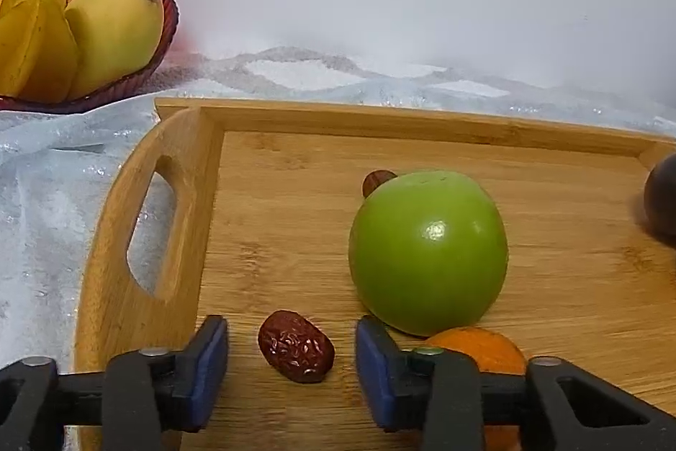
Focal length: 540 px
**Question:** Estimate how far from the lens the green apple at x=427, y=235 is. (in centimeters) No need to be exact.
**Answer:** 17 centimeters.

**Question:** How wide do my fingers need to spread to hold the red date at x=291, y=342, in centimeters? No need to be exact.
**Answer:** 2 centimeters.

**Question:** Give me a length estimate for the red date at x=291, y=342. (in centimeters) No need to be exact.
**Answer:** 3 centimeters.

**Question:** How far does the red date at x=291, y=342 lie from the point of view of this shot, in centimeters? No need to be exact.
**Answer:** 17 centimeters.

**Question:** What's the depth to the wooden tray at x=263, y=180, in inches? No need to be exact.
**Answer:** 11 inches.

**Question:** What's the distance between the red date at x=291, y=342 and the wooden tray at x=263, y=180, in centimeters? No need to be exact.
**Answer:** 13 centimeters.

